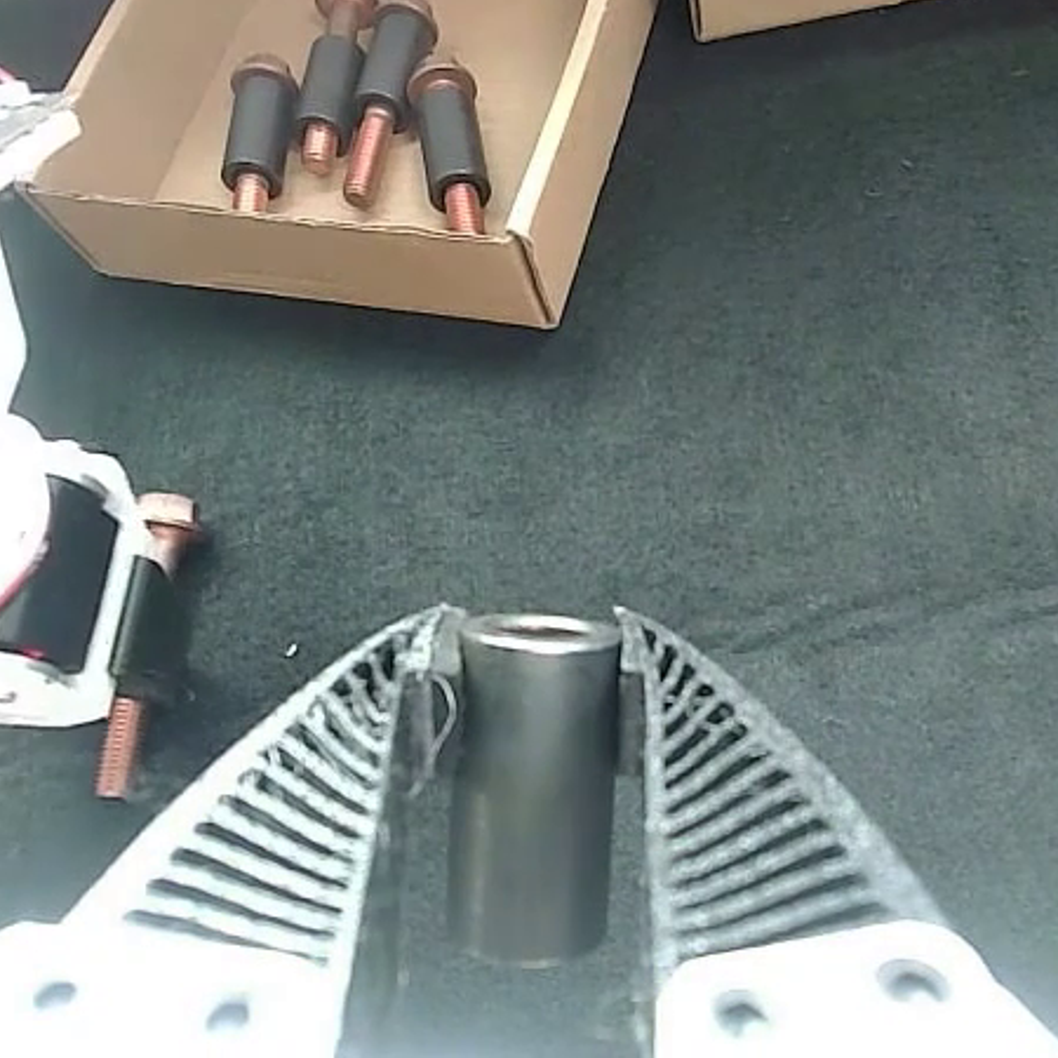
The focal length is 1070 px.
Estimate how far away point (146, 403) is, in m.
0.327
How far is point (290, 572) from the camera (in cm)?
29.0
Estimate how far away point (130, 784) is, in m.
0.260
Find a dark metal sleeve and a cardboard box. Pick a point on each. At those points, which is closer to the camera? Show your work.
Dark metal sleeve: at (537, 774), depth ≈ 12.2 cm
Cardboard box: at (546, 10), depth ≈ 35.2 cm
Compare the depths: 12.2 < 35.2
Answer: dark metal sleeve
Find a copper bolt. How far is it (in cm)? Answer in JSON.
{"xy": [170, 516], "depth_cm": 28.1}
